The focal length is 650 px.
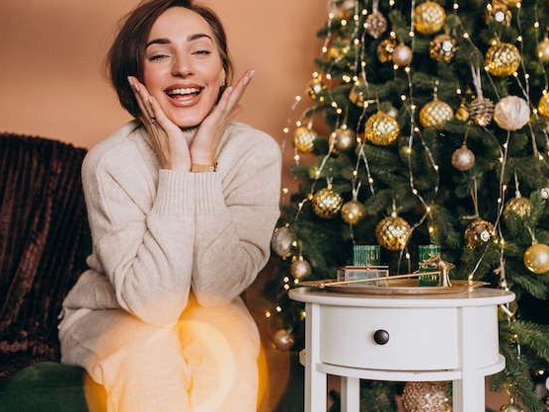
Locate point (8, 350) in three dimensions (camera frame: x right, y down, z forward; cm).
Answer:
(-69, 37, 168)

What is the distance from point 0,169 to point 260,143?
0.83 metres

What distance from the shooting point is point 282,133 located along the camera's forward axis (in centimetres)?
221

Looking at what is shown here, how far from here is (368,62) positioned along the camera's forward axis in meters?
1.88

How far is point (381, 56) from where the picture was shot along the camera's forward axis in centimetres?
183

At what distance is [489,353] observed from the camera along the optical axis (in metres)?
1.24

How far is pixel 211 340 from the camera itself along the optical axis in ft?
4.53

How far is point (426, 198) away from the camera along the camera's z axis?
170 cm

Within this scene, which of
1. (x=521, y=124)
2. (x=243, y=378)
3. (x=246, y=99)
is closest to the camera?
(x=243, y=378)

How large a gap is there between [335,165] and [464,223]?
0.39 m

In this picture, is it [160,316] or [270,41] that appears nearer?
[160,316]

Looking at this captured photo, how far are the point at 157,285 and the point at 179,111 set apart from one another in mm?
478

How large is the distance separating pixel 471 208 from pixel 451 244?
160 millimetres

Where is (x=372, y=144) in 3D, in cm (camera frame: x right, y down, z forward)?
(27, -17, 180)

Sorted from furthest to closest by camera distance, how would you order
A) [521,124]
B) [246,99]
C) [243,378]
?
1. [246,99]
2. [521,124]
3. [243,378]

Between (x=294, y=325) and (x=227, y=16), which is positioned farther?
(x=227, y=16)

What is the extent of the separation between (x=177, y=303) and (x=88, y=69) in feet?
3.84

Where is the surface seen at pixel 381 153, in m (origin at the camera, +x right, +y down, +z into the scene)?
(0.29, -0.14, 1.74)

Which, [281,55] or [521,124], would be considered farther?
[281,55]

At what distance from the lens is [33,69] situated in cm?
224

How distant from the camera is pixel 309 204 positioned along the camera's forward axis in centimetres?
184

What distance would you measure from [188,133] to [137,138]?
13cm

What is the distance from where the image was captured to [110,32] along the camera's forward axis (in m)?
2.24
